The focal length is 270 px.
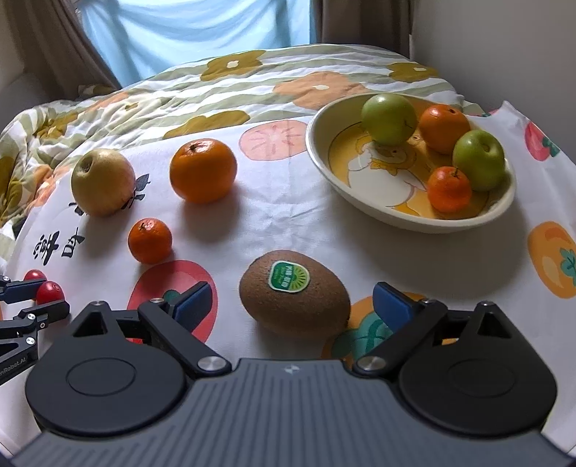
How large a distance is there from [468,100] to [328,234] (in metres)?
1.07

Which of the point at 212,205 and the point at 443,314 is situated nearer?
the point at 443,314

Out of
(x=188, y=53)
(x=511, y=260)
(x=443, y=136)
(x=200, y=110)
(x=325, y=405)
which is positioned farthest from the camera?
(x=188, y=53)

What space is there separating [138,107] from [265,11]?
883 mm

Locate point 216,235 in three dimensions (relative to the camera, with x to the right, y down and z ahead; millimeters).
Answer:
(-56, 2, 210)

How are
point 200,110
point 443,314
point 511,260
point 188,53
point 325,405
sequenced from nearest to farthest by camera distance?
point 325,405 < point 443,314 < point 511,260 < point 200,110 < point 188,53

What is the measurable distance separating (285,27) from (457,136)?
1.43m

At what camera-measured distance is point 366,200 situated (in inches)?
6.74

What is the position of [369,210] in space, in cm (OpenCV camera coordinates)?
(5.5, -1.5, 17.6)

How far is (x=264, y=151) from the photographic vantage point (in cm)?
26.9

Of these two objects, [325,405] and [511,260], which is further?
[511,260]

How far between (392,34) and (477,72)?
59.4cm

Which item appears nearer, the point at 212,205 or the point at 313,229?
the point at 313,229

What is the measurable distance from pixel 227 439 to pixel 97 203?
0.840 ft

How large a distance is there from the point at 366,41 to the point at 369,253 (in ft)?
4.66

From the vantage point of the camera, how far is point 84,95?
111.7cm

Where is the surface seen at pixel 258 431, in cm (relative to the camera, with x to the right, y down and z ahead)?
(-0.5, 3.6, 3.9)

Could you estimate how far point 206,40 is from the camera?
1.16 m

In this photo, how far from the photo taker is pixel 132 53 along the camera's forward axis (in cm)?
111.0

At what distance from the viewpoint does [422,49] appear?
38.74 inches

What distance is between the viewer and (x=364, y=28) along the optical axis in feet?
3.47

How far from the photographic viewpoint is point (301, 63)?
2.870 ft

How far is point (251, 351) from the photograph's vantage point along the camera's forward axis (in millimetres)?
153
